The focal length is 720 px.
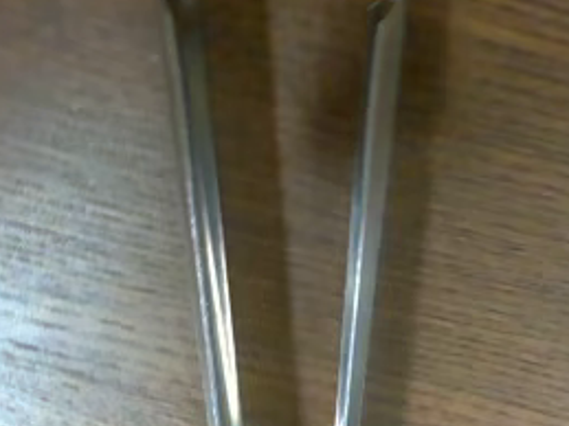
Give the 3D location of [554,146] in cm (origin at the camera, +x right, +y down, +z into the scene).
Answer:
(4.7, -1.2, 12.2)

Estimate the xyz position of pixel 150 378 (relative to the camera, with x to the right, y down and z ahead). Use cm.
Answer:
(-2.9, 3.7, 15.9)

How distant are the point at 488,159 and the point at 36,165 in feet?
0.28

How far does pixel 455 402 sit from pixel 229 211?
0.06 meters

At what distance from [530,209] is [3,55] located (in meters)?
0.10

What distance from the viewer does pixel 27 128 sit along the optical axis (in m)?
0.14

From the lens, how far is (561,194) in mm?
125

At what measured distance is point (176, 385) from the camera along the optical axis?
15.9 cm

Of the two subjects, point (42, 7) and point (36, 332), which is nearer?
point (42, 7)

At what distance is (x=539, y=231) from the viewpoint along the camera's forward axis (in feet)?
0.42

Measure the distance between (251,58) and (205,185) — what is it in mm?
26

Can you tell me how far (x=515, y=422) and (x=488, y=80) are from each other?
0.242ft

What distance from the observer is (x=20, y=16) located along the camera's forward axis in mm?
131

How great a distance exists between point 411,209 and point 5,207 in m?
0.08

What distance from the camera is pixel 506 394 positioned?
144 mm

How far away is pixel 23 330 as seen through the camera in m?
0.16

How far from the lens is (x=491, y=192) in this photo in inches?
5.02

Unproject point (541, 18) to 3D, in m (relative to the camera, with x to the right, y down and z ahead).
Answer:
(0.042, -0.032, 0.114)

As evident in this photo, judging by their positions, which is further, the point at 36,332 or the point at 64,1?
the point at 36,332

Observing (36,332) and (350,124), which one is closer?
(350,124)

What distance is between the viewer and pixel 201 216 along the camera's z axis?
0.14 m
